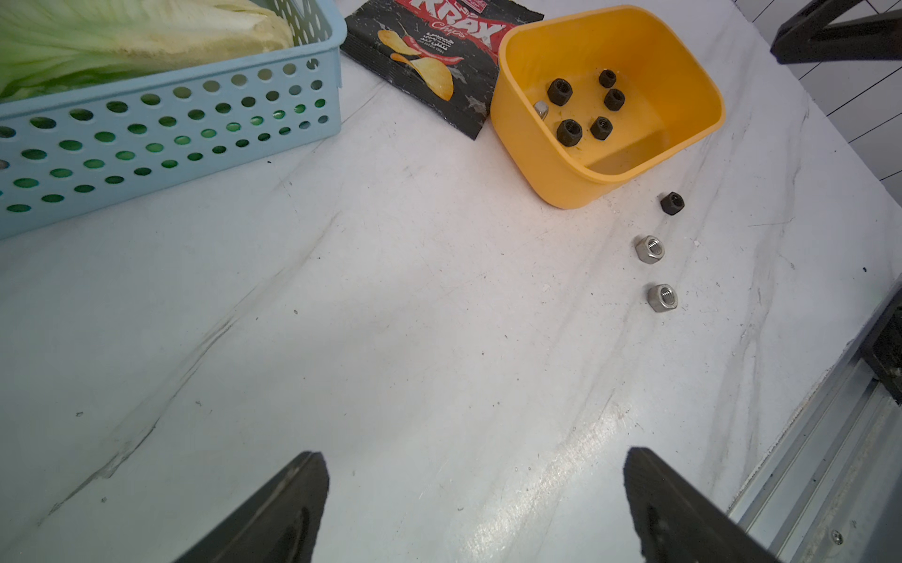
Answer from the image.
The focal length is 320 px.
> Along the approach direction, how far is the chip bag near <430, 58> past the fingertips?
30.4 centimetres.
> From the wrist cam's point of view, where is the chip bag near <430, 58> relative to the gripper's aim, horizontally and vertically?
Left by 3.1 centimetres and up by 13.1 centimetres.
